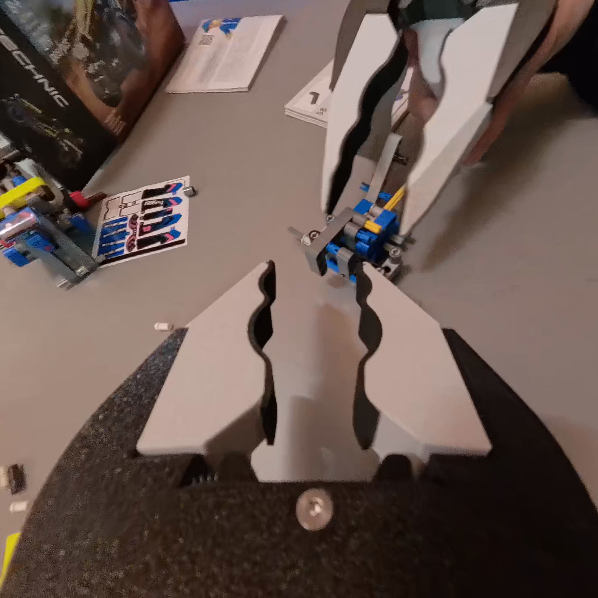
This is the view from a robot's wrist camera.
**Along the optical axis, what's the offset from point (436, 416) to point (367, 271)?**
5.5 centimetres

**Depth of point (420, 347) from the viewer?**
8.6 centimetres

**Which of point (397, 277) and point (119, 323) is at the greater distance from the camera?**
Point (119, 323)

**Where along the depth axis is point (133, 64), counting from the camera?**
32.7 centimetres

